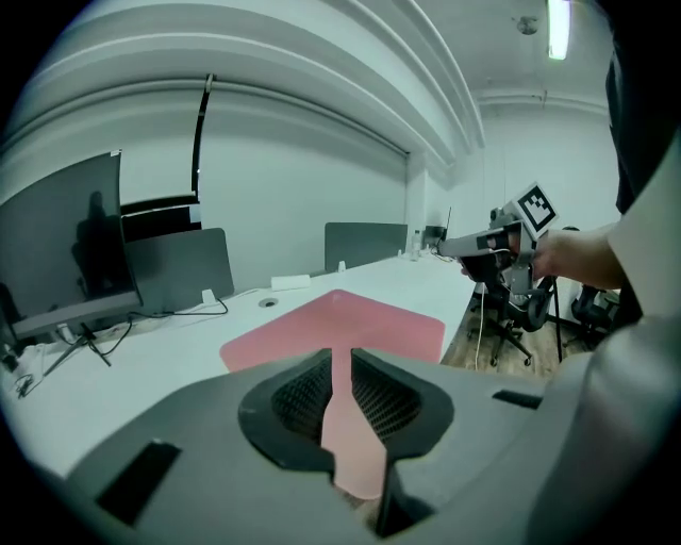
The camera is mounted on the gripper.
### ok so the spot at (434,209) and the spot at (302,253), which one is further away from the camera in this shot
The spot at (434,209)

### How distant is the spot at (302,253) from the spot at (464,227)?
229.3 cm

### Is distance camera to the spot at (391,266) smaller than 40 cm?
Nope

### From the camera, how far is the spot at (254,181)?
68.9 cm

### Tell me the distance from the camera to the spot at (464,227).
195.4 cm

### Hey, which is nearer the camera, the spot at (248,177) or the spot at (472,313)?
The spot at (248,177)

